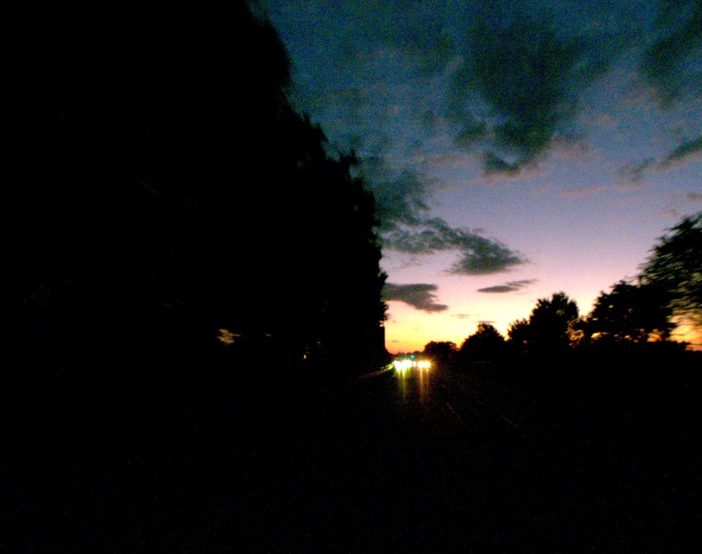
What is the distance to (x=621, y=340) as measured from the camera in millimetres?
43984

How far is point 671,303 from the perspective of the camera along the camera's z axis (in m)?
29.3

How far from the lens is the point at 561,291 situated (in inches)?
2419

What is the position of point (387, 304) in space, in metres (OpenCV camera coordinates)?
(2.79, 2.08, 32.64)

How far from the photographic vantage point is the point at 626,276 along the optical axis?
3467 centimetres

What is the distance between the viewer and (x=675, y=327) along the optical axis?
33.6m

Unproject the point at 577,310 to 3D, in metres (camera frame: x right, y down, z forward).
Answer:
(32.41, 4.34, 59.01)

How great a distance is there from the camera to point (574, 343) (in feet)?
200

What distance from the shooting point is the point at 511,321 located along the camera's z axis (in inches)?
2904

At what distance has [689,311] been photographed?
96.2ft

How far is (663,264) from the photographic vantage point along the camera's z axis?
1113 inches

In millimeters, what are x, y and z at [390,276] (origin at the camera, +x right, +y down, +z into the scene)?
(3686, -19, 39362)

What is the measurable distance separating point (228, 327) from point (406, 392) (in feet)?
30.5

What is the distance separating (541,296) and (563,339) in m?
7.73
